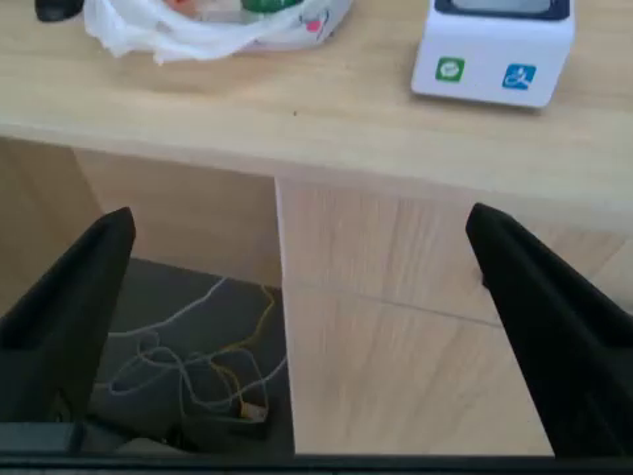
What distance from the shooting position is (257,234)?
1161 mm

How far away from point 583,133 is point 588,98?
0.142ft

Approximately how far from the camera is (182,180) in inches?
42.21

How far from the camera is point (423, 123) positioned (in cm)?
33.6

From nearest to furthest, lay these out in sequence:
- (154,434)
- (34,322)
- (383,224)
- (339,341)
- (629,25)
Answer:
1. (34,322)
2. (383,224)
3. (629,25)
4. (339,341)
5. (154,434)

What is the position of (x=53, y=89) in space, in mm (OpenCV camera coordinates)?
(-243, -137, 374)

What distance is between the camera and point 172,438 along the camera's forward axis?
3.647ft

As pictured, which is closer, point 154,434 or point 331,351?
point 331,351

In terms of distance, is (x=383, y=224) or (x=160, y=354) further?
(x=160, y=354)

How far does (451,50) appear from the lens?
31.2 centimetres

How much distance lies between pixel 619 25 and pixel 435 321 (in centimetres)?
31.1

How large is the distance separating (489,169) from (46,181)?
110.1cm

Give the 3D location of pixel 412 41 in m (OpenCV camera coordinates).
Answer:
(0.085, -0.178, 0.402)

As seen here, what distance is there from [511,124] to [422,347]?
25.7 cm

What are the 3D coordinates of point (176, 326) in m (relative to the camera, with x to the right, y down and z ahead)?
(-0.430, 0.272, 1.278)

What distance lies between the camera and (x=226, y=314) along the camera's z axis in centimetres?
129.6

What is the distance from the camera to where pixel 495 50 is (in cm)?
30.5

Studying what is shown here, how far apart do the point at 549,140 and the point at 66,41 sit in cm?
45.6

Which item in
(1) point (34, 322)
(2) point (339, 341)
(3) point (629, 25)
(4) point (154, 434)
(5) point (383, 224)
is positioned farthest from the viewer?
(4) point (154, 434)

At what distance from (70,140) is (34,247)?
88.7cm

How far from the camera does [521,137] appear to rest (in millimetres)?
326

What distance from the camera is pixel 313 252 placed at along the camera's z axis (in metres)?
0.376

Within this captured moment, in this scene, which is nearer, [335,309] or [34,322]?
[34,322]
